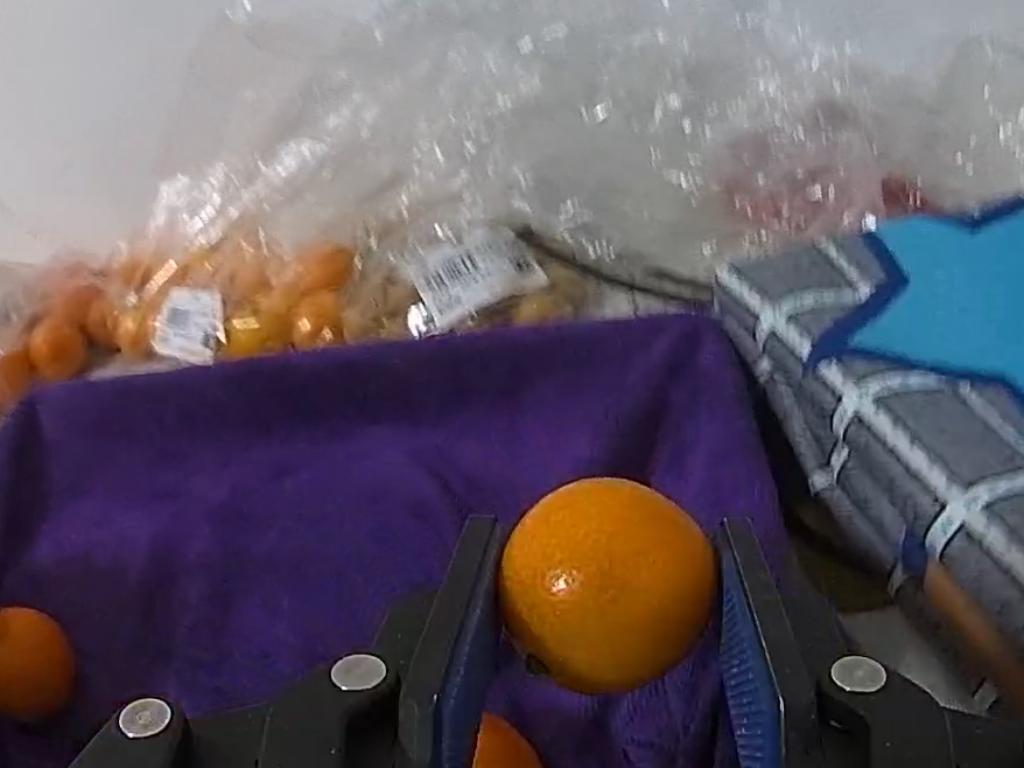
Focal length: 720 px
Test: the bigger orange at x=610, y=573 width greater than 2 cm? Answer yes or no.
yes

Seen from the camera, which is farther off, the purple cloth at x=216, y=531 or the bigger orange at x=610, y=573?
the purple cloth

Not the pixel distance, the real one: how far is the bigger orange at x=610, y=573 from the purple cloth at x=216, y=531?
19.9 cm

